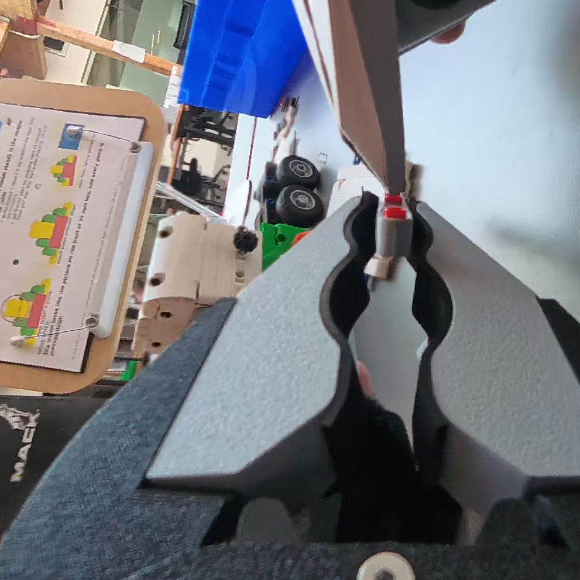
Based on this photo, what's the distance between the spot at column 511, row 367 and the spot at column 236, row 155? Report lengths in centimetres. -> 78.3
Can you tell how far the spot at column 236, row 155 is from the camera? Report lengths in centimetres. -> 81.1
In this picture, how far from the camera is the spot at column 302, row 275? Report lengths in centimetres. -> 10.4
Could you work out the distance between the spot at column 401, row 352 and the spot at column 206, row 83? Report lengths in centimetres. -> 43.2
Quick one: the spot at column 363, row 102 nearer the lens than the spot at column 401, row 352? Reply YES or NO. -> YES.
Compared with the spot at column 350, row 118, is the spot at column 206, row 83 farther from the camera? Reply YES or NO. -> YES.
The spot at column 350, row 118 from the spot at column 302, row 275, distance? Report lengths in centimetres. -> 5.2
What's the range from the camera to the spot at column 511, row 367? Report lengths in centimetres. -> 7.6
